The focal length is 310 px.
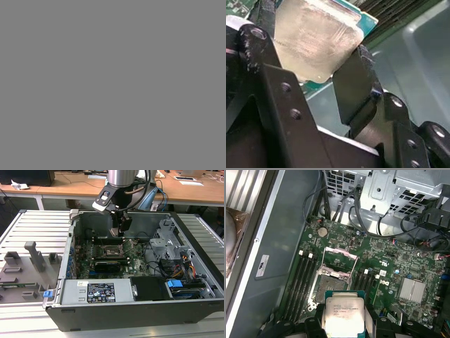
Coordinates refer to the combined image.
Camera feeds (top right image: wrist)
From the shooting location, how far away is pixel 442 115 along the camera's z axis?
22.7 centimetres

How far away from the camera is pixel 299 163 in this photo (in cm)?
6.6

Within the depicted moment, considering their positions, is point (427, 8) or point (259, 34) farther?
point (427, 8)

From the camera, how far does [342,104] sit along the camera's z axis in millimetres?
143

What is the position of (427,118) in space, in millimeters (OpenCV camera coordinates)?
(62, 24, 233)

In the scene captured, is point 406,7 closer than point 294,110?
No

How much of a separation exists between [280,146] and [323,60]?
8.9cm

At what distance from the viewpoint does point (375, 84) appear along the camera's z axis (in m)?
0.133

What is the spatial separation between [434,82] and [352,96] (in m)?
0.130

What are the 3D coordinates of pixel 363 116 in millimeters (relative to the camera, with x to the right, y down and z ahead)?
(10, 13, 127)

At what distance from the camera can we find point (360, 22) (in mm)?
144

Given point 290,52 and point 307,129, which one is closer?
point 307,129

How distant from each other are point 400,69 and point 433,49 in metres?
0.031

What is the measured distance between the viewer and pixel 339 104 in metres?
0.145

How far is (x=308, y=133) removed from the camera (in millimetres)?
76

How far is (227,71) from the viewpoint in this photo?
0.102 m

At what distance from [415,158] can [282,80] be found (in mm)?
43
